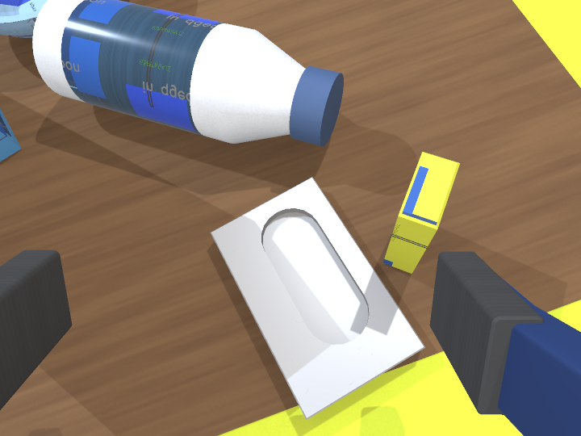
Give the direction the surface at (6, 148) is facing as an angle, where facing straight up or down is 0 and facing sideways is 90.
90°

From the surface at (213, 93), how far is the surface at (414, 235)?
9 centimeters

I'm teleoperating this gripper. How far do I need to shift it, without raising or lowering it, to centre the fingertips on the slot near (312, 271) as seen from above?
2 centimeters

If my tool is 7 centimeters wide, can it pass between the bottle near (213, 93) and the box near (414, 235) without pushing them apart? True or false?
false

